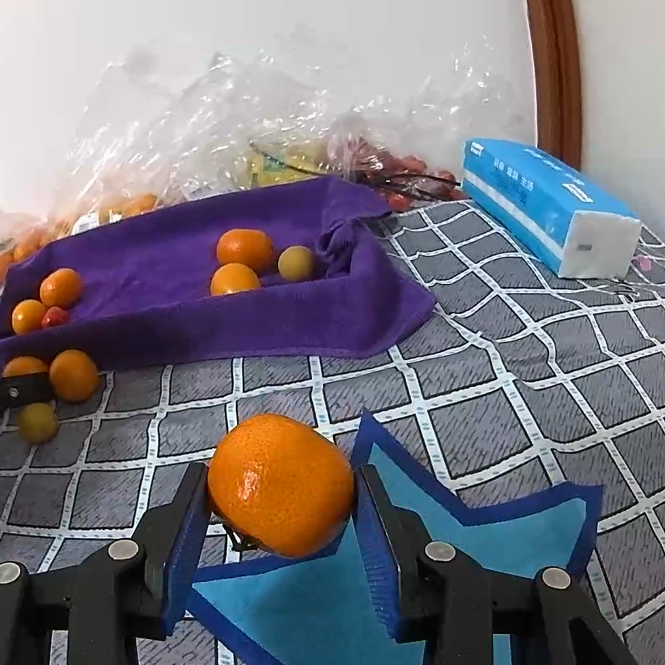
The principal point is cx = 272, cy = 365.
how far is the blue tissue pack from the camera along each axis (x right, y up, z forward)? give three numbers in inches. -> (7.2, 4.6, 8.4)
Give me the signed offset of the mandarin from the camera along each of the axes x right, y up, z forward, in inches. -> (0.0, -1.1, 3.8)
